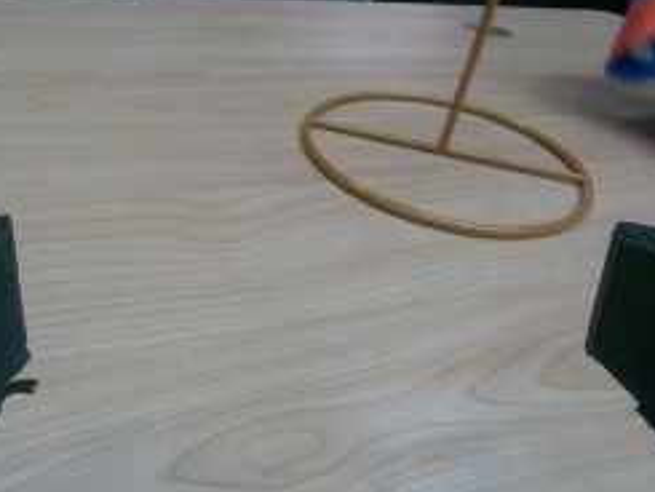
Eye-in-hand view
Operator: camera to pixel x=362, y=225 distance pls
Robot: The camera is 26.5 cm from pixel x=362, y=225.
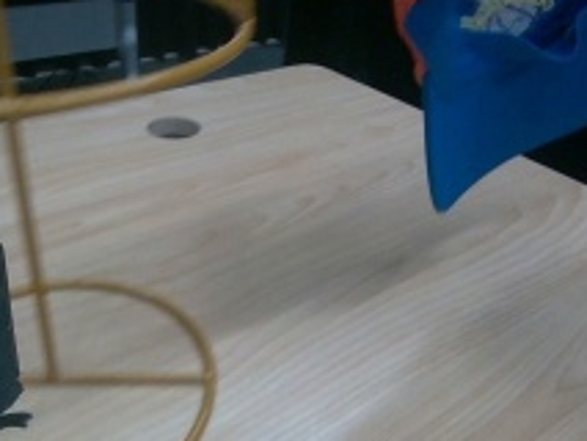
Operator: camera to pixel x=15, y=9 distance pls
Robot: The camera is 163.6 cm from pixel x=15, y=9.
